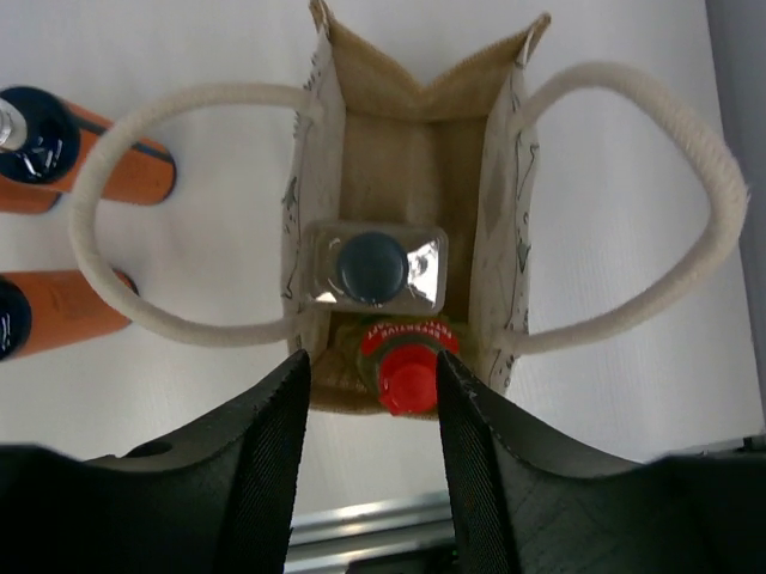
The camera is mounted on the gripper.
What is the remaining forward travel for the fingers to reach the canvas bag located at <407, 132>, in mm? A rough figure will do.
266
What distance lies between the squarish bottle located at <375, 264> and the tips of the gripper, in mm? A rough figure will do.
76
From the tips of the fingers, how far is it to the red cap located at <407, 380>, in mm? A rough figure will do.
60
Left or right: which way must the jaws travel to line up with the canvas bag located at <407, 132>?
right
